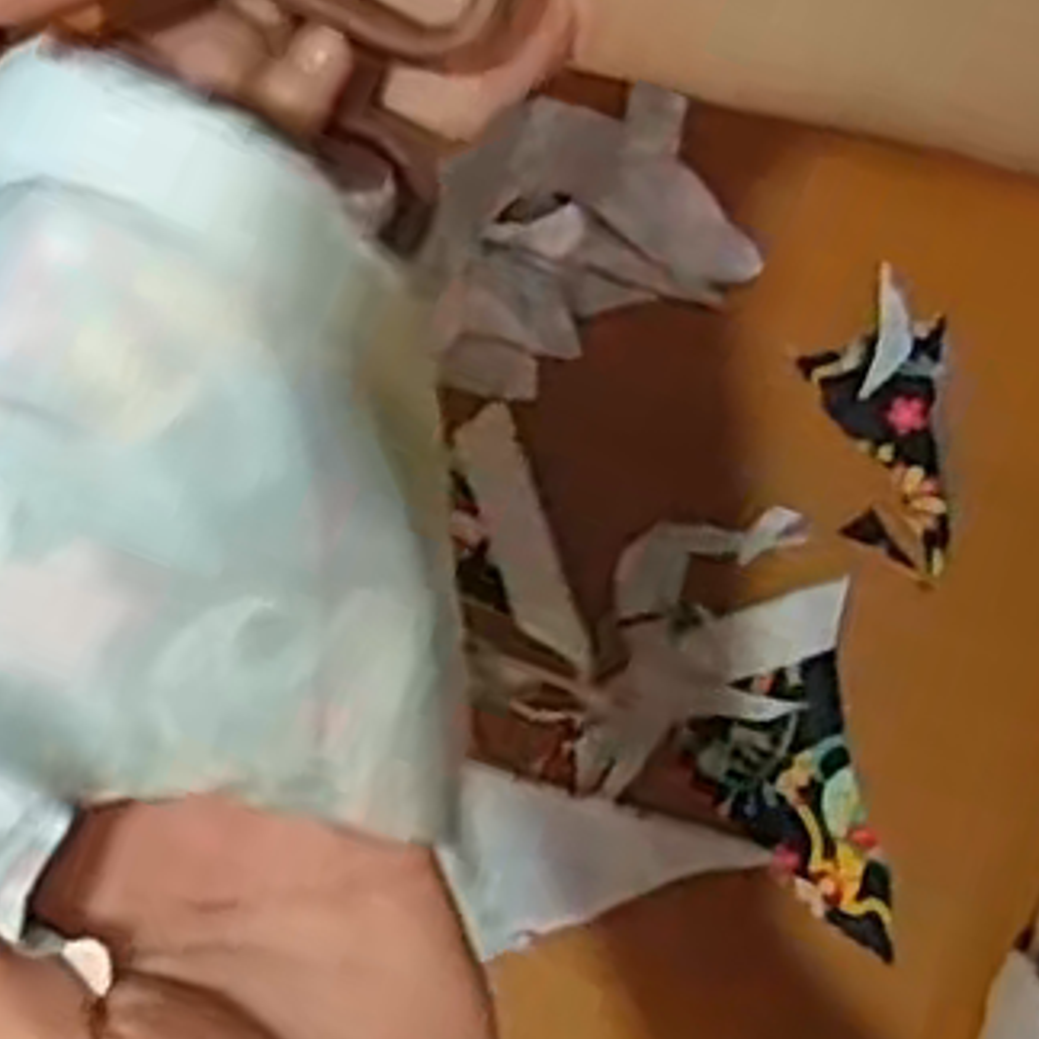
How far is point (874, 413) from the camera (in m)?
0.613
